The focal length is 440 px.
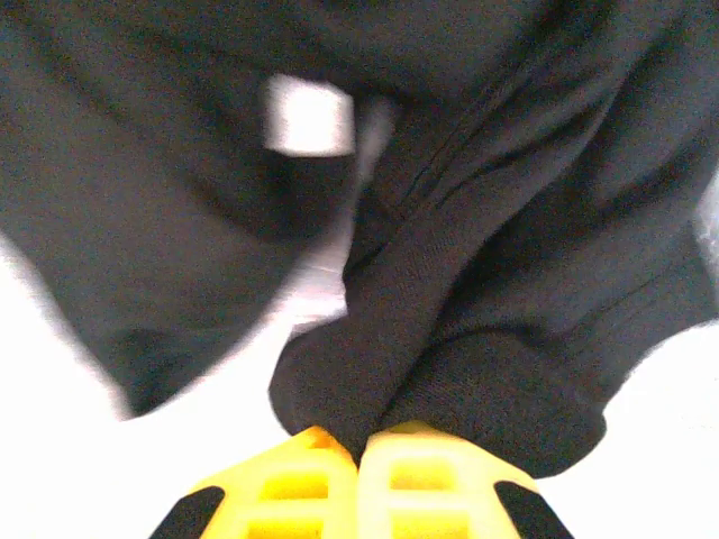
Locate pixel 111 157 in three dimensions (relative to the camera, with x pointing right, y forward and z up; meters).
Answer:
(-0.081, 0.147, 0.038)

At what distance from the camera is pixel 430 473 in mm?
71

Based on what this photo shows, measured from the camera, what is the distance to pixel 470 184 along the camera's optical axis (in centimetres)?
12.8

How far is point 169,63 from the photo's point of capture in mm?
147

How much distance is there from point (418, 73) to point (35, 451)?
218 mm

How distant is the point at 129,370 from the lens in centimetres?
17.1

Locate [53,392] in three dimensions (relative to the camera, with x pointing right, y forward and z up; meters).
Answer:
(-0.128, 0.186, -0.052)

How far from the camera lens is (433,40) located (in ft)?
0.431

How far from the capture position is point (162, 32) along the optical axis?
145mm

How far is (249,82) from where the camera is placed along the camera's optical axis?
0.153m

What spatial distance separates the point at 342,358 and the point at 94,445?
0.154 metres

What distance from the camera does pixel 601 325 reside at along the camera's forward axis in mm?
148

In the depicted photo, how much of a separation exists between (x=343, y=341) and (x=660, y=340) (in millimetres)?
127

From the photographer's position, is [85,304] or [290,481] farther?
[85,304]

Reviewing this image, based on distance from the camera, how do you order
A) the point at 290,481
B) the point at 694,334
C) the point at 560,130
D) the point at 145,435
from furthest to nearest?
the point at 145,435 > the point at 694,334 > the point at 560,130 > the point at 290,481

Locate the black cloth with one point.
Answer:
(448, 370)

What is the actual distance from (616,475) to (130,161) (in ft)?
0.680

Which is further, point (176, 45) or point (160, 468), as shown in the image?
point (160, 468)
